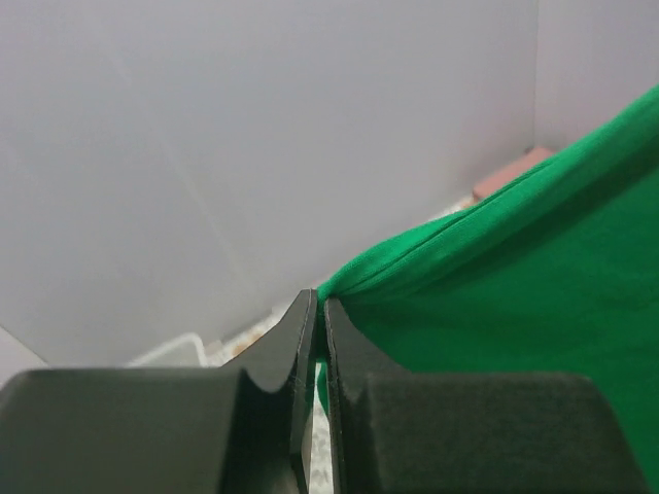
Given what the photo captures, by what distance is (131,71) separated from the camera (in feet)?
1.89

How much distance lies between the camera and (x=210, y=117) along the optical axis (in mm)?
653

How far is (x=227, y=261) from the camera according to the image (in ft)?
2.60

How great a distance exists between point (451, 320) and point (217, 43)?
59.4cm

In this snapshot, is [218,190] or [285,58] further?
[218,190]

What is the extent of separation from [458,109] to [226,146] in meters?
0.51

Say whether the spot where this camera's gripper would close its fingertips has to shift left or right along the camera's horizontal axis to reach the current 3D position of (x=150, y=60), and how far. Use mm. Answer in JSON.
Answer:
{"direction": "left", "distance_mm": 245}

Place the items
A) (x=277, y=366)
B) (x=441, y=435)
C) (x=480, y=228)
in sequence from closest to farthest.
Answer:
(x=441, y=435)
(x=277, y=366)
(x=480, y=228)

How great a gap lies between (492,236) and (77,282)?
2.359 feet

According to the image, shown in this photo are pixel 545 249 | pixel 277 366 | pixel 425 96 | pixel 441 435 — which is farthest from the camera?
pixel 425 96

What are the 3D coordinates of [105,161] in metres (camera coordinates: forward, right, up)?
(0.614, -0.331, 0.137)

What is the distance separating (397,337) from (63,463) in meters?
0.15

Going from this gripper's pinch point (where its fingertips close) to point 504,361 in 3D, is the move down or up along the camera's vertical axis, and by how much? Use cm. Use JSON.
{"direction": "down", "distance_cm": 3.2}

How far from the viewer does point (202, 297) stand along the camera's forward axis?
80.5 centimetres

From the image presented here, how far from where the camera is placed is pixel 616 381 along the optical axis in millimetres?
185

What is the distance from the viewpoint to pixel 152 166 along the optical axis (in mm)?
649

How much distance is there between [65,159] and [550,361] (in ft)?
2.16

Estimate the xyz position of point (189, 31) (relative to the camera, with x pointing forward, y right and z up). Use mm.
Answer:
(584, -192, 320)

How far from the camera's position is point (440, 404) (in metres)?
0.03

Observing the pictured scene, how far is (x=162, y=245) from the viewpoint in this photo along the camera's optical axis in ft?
2.35

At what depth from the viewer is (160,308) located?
774 millimetres

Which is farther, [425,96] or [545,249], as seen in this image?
[425,96]

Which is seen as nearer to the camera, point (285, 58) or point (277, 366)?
point (277, 366)

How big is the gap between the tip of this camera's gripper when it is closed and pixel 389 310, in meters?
0.03

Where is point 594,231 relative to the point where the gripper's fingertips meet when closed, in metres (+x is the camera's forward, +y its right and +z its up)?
(0.020, 0.117, 0.026)

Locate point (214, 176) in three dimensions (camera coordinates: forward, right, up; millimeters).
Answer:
(703, -186, 129)

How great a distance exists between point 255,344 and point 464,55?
0.89m
